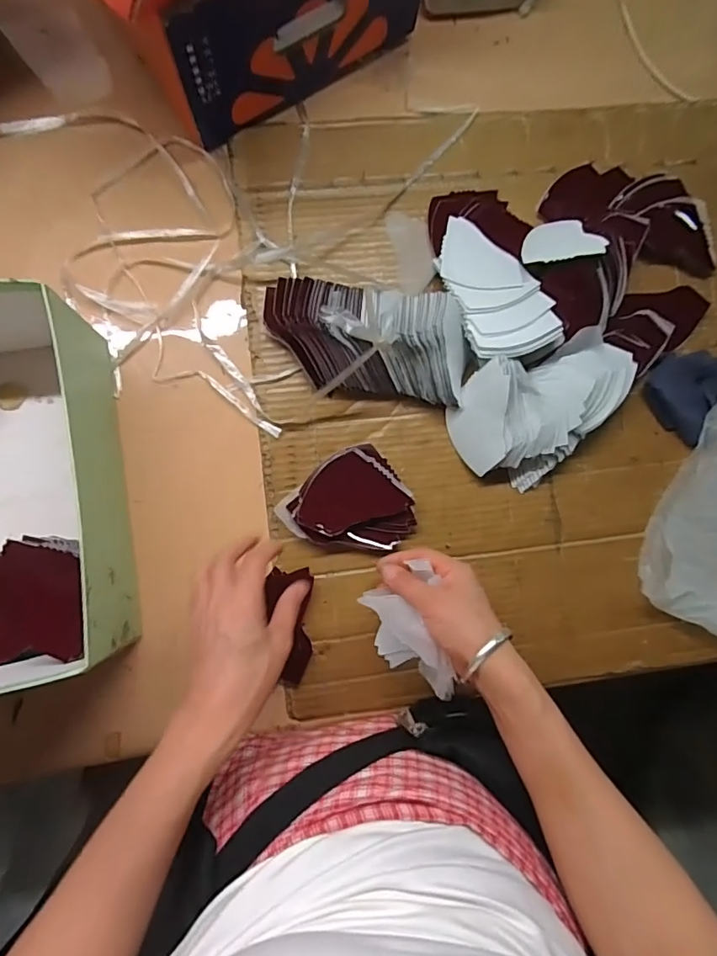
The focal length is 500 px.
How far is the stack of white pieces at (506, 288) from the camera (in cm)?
49.6
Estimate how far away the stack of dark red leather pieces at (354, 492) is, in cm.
48.4
